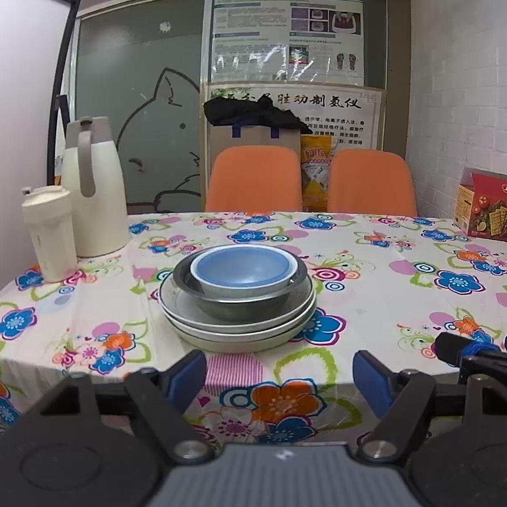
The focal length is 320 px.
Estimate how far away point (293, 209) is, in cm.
115.1
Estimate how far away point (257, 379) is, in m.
0.275
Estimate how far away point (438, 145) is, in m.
1.206
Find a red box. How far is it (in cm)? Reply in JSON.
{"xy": [496, 205], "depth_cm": 63.9}
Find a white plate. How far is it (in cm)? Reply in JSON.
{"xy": [211, 336], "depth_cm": 28.9}
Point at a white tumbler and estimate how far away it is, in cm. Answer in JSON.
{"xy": [45, 208], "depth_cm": 36.5}
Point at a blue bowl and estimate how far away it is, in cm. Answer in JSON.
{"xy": [251, 270], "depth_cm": 37.4}
